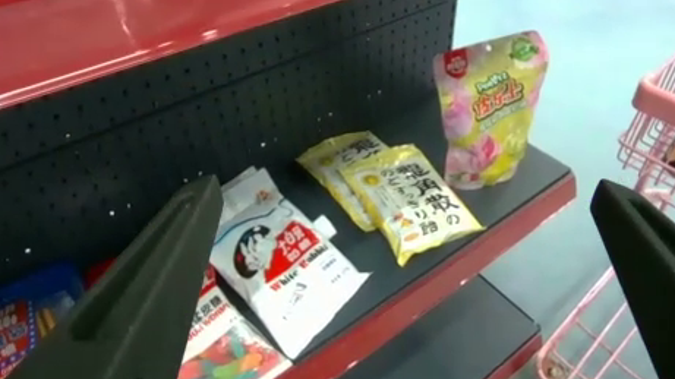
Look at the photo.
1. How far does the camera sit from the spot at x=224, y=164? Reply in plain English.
The camera sees the spot at x=224, y=164 at a depth of 692 millimetres.
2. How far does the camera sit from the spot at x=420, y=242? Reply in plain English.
The camera sees the spot at x=420, y=242 at a depth of 603 millimetres.
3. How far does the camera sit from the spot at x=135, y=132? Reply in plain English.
The camera sees the spot at x=135, y=132 at a depth of 595 millimetres.
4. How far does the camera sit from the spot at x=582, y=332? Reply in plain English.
The camera sees the spot at x=582, y=332 at a depth of 1015 millimetres.
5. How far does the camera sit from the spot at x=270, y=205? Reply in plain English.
The camera sees the spot at x=270, y=205 at a depth of 621 millimetres.
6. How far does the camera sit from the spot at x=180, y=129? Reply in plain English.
The camera sees the spot at x=180, y=129 at a depth of 625 millimetres.
